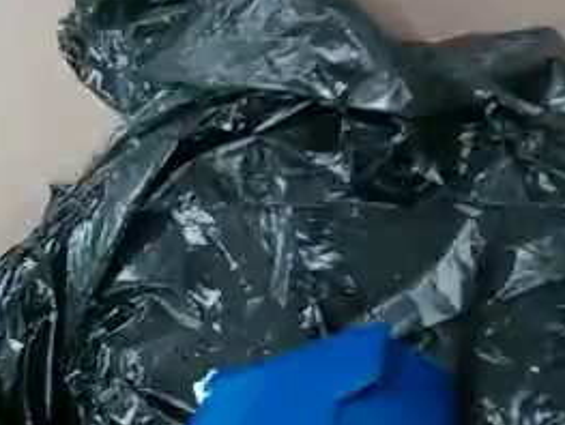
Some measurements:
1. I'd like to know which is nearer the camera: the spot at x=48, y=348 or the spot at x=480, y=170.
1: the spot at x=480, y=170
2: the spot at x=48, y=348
1: the spot at x=480, y=170
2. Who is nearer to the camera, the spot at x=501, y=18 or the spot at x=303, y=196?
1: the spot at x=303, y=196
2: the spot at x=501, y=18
2: the spot at x=501, y=18
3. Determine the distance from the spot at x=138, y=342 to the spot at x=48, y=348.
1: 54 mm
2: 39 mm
2: 39 mm
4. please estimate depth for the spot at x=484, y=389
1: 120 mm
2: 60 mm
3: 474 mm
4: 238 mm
4: 238 mm
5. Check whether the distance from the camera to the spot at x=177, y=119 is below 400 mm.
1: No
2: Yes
2: Yes
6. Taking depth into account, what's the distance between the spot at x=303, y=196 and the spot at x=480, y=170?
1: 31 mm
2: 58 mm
2: 58 mm
